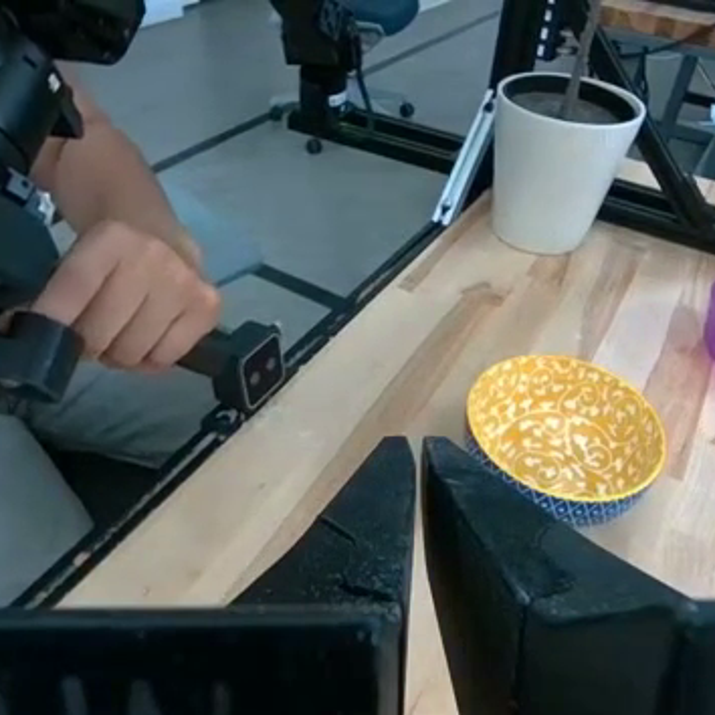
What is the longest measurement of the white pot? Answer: I'd put the white pot at 159 mm.
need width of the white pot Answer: 111 mm or so.
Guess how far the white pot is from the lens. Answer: About 575 mm from the camera.
